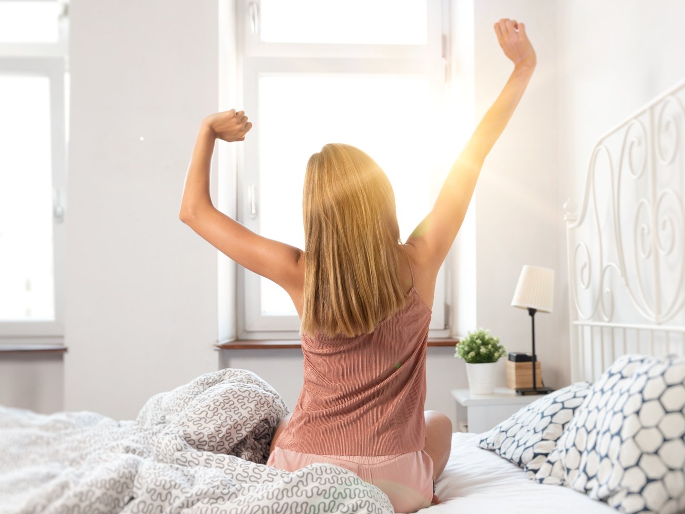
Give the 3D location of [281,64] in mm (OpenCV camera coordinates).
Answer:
(-268, -851, 2583)

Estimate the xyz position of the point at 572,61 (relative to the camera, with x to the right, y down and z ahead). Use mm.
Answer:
(825, -702, 2086)

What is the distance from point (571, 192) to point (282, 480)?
1.67m

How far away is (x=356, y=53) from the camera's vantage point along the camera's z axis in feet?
8.57

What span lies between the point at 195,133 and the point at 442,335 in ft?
4.38

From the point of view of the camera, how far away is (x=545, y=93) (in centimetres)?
226

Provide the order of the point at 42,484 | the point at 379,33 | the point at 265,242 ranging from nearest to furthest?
the point at 42,484 < the point at 265,242 < the point at 379,33

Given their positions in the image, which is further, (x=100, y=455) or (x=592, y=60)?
(x=592, y=60)

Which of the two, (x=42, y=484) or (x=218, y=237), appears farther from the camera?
(x=218, y=237)

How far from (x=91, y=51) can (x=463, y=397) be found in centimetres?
163

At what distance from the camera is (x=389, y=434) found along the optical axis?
1.08 meters

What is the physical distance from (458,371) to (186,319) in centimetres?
111

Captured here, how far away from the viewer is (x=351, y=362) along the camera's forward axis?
110cm

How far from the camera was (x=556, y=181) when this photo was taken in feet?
7.45

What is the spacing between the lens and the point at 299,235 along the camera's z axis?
2567 mm

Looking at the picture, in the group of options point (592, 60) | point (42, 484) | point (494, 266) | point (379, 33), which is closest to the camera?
point (42, 484)

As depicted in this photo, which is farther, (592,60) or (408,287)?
(592,60)

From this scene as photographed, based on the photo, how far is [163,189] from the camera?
7.36 feet

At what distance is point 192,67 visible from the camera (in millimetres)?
2276

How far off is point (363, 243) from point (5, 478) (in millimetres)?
677

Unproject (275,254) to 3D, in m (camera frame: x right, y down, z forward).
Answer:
(-0.13, -0.01, 1.11)

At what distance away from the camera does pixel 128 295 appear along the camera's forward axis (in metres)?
1.62

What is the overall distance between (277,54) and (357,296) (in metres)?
1.88
